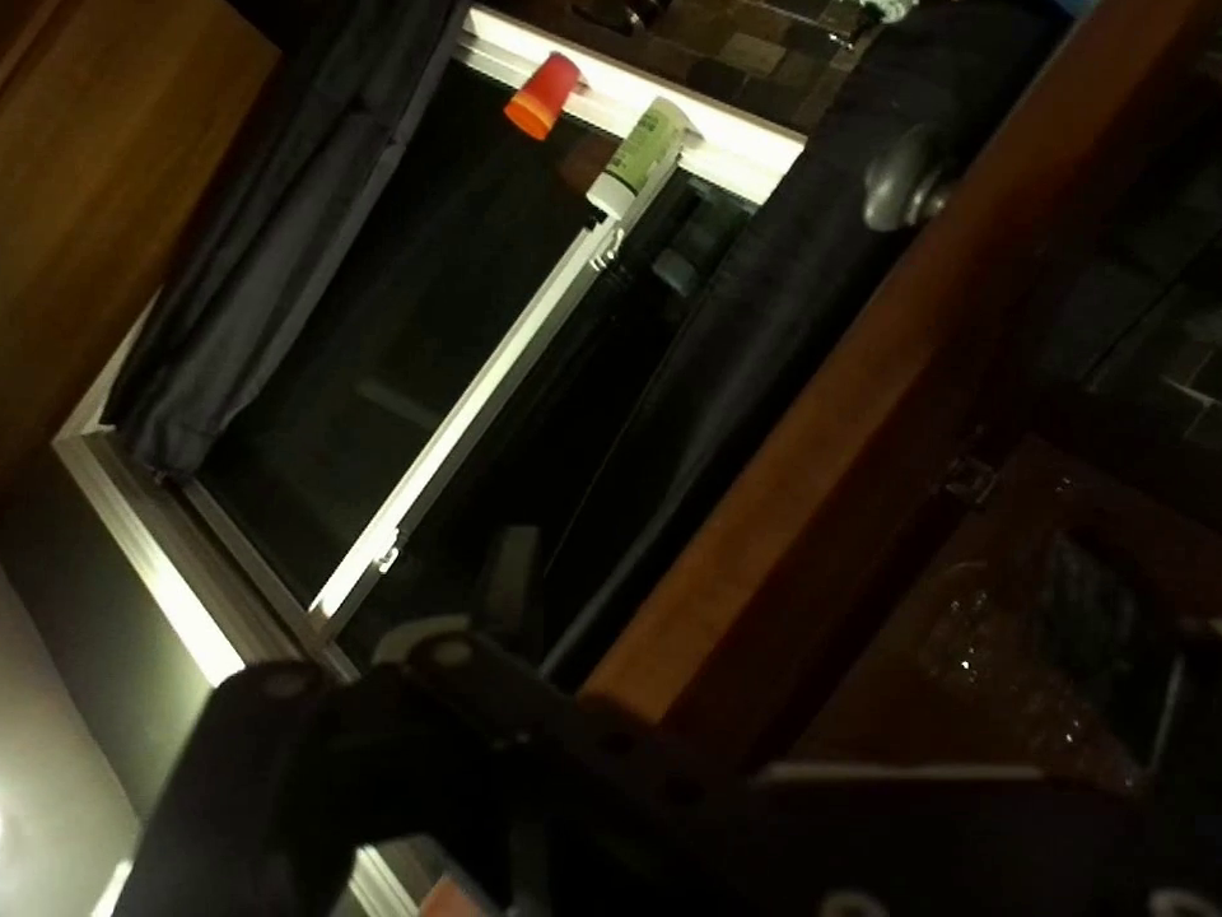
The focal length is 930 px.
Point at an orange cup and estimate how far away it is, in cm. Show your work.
Location: (541, 94)
Edges: (518, 130), (572, 62)
Size in the image = sqrt((572 - 518)^2 + (130 - 62)^2) = 87 px
Physical size ≈ 13.5 cm
Depth = focal length * physical size / size in the image = 930 * 13.5 / 87 = 144.3 cm
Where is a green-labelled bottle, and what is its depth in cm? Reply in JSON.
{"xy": [638, 157], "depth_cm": 135.3}
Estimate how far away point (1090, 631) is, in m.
0.144
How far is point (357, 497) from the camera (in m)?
1.578
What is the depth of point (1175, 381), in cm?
92.2
